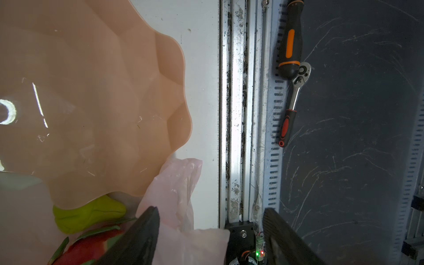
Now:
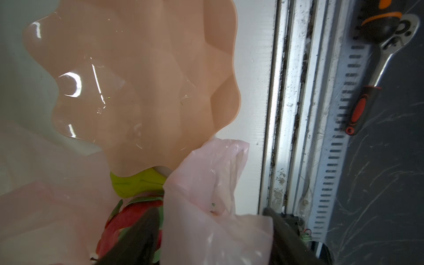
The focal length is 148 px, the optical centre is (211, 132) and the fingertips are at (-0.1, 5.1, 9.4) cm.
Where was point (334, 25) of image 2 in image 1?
[262, 65]
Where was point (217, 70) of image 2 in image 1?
[171, 98]
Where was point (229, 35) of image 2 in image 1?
[179, 70]
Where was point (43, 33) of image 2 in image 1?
out of view
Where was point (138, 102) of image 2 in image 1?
[90, 127]
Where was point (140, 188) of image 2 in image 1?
[92, 219]
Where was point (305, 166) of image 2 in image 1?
[254, 175]
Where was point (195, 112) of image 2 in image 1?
[153, 135]
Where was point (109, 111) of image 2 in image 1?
[54, 138]
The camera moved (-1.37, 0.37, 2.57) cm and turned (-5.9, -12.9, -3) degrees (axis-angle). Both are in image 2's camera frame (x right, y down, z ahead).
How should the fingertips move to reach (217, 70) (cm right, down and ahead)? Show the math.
Same point in image 1: (171, 98)
Lens distortion: small, but non-square pixels can throw off triangulation
Depth by eye ≈ 19.1 cm
Right of the camera ≈ 0.8 cm
Down from the camera ≈ -7.4 cm
Offset = (right, down, depth) - fingertips = (0.8, -7.4, 19.1) - (-0.1, 5.1, 9.4) = (0.9, -12.5, 9.7) cm
Between the fingers? no
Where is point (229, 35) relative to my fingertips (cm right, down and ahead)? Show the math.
Same point in image 1: (179, 70)
Lens distortion: small
With the camera's turn undone = (179, 70) rotated by (5.9, 12.9, 3) degrees = (216, 52)
Disparity in y = 52 - 35 = 17 px
Pixels from centre = 52 - 132 = -80 px
Depth = (focal length · move down - pixels from centre · move ahead) / disparity = (148 · 0.37 - (-80) · 2.57) / 17 = (54.76 - (-205.6)) / 17 = 260.36 / 17 = 15.3 cm
Right of the camera ≈ 1.8 cm
Down from the camera ≈ -9.3 cm
Offset = (right, down, depth) - fingertips = (1.8, -9.3, 15.3) - (-0.1, 5.1, 9.4) = (1.9, -14.4, 5.9) cm
Between the fingers? no
